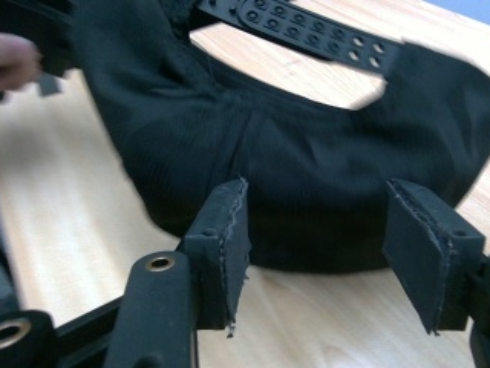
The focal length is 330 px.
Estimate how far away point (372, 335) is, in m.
0.195
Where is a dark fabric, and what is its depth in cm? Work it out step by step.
Location: (207, 128)
Endpoints: (98, 109), (472, 180)
Size in the image = √((472 − 98)² + (180 − 109)²) = 381 px
Physical size ≈ 18.2 cm
Depth = focal length × physical size ÷ size in the image = 330 × 18.2 ÷ 381 = 15.8 cm
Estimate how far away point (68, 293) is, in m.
0.210
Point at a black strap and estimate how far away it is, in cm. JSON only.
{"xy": [328, 48], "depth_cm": 16.1}
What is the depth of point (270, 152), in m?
0.146
